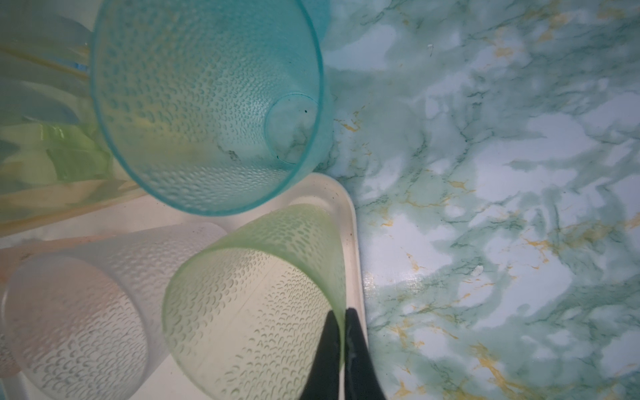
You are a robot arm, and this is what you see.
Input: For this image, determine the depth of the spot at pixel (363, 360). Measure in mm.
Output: It's roughly 66 millimetres from the lens.
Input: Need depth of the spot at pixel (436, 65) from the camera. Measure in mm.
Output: Approximately 169 millimetres.
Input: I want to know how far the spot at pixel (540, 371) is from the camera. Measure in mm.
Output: Looks like 193 millimetres.
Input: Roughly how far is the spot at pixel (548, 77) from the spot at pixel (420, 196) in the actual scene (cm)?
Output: Approximately 12.0 centimetres.
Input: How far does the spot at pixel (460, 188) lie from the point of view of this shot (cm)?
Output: 17.9 centimetres from the camera.
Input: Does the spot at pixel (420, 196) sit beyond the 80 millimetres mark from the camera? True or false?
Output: True.
